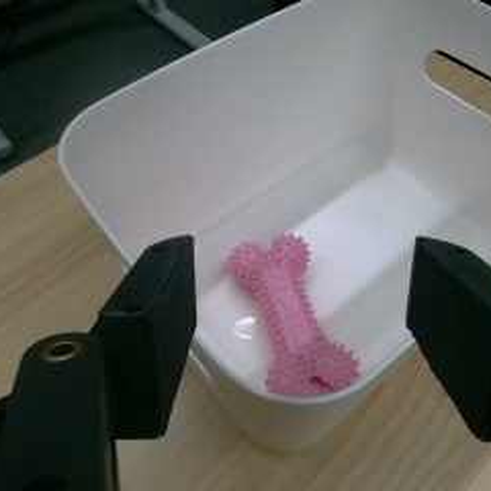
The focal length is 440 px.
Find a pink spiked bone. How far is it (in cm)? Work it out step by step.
Pixel: (316, 361)
Edges: (272, 246), (314, 383)
Span in the image = sqrt((314 - 272)^2 + (383 - 246)^2) = 143 px
Physical span ≈ 9.5 cm
Depth = focal length * physical span / span in the image = 440 * 9.5 / 143 = 29.2 cm
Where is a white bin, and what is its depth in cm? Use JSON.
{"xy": [293, 134], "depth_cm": 34.8}
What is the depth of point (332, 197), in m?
0.371
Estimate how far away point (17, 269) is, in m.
0.336
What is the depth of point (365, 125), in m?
0.380
